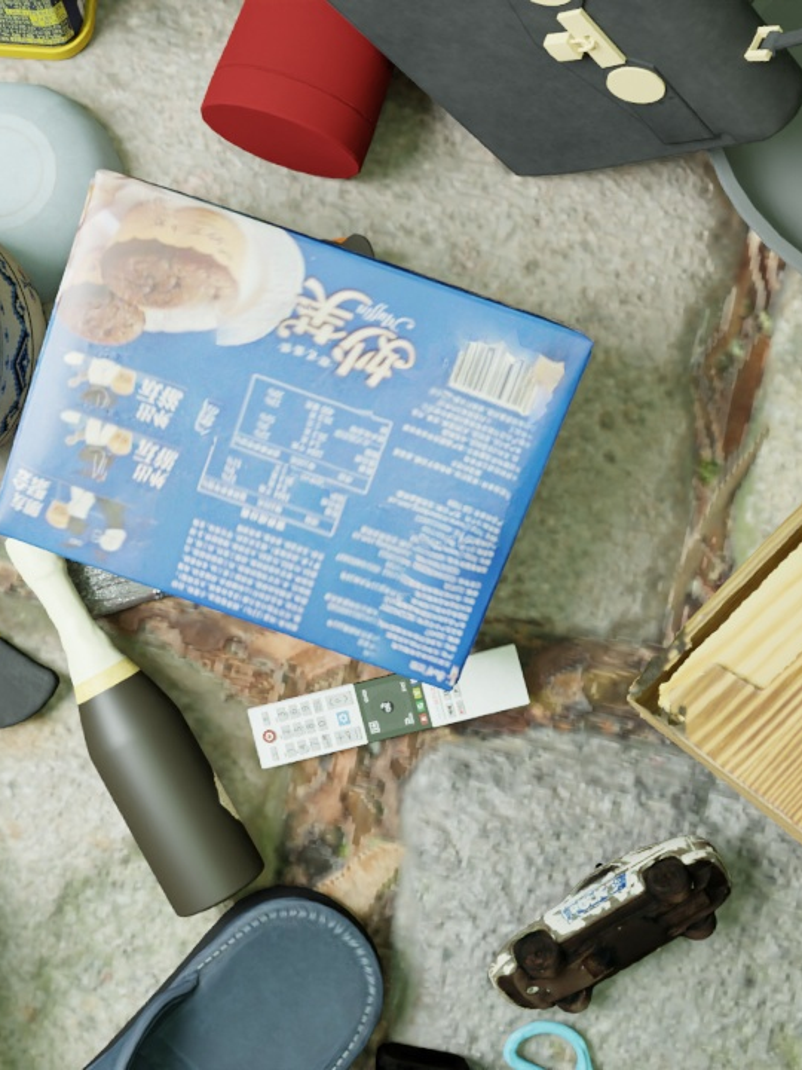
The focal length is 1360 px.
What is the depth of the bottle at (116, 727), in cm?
60.6
